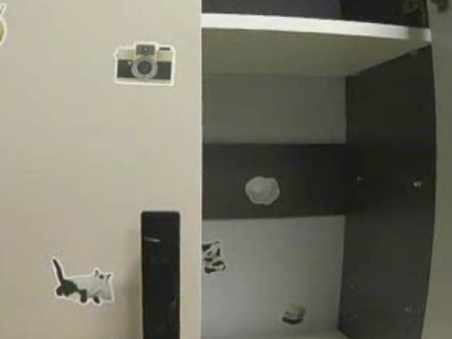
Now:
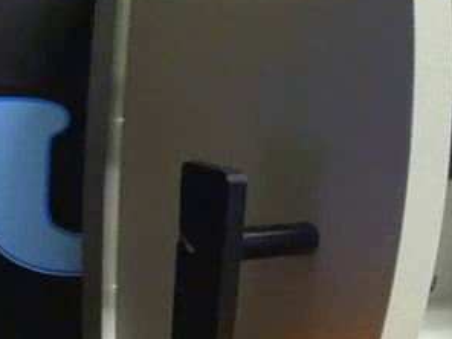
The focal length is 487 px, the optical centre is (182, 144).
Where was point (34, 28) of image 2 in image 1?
out of view
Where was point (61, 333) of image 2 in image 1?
out of view
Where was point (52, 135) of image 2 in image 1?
out of view
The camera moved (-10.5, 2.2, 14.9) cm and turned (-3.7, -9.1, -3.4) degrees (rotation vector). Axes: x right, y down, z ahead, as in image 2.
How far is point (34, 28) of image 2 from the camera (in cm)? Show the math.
Same point in image 1: out of view, so can't triangulate
Estimated depth ≈ 69.0 cm
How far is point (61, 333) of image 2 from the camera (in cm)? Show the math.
Same point in image 1: out of view, so can't triangulate
Estimated depth ≈ 71.8 cm
